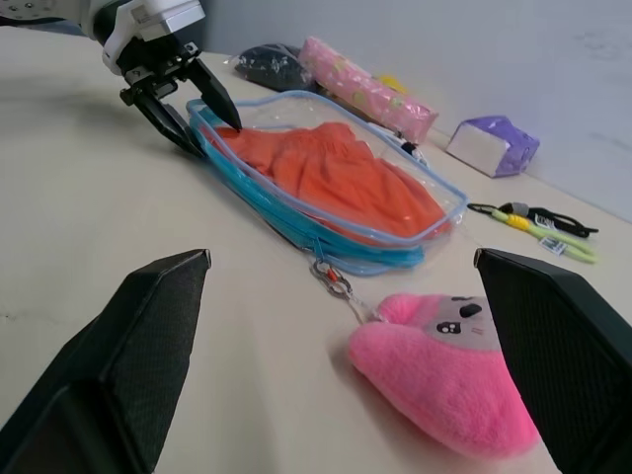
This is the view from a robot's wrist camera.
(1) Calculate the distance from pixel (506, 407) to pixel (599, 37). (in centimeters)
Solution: 76.8
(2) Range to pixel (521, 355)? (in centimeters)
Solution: 8.0
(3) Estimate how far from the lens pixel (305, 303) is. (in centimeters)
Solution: 25.2
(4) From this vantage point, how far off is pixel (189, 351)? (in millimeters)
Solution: 87
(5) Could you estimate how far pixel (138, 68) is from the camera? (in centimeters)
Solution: 32.4
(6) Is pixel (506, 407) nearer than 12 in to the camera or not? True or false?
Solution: true
